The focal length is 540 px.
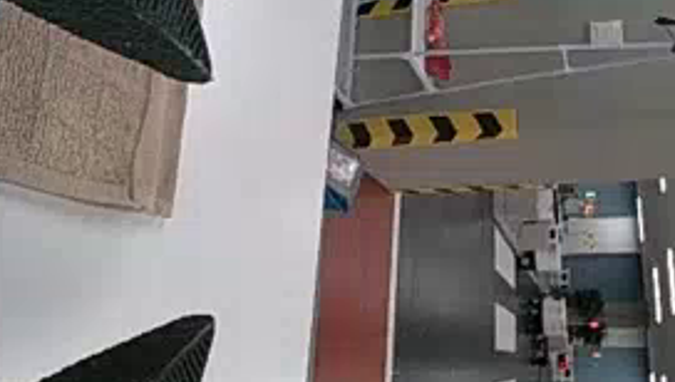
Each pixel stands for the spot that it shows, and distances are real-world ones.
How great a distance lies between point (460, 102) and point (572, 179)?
83.9 cm

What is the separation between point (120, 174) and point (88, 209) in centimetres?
2.2

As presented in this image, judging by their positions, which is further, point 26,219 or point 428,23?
point 428,23

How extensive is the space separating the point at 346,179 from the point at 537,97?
0.831 meters

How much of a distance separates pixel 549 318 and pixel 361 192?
8733 mm

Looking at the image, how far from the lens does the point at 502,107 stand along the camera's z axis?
2101mm

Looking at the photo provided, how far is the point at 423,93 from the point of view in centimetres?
220.9

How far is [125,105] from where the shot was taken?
0.946ft

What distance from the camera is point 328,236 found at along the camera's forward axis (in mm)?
2383

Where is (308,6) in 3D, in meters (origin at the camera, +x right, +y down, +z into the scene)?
(-0.024, -0.167, 0.496)

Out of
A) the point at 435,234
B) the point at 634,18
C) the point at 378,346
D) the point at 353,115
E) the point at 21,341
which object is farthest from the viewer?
the point at 435,234

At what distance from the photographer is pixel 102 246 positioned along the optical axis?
0.927 ft

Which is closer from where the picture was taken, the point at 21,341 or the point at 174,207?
the point at 21,341

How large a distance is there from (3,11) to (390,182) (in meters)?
2.660

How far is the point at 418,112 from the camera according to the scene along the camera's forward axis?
2.252m

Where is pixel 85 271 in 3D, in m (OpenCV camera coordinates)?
(-0.117, 0.038, 0.273)

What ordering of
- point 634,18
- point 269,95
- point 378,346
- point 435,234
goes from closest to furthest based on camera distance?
point 269,95 < point 634,18 < point 378,346 < point 435,234

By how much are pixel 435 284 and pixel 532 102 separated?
2.152 metres

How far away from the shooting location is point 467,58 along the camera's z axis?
224.2 cm

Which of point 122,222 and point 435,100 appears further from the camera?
point 435,100

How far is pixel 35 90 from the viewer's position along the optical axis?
24.6 cm

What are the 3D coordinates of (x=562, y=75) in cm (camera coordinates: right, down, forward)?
(87.2, -45.0, 199.4)

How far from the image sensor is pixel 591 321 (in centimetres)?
1262.6
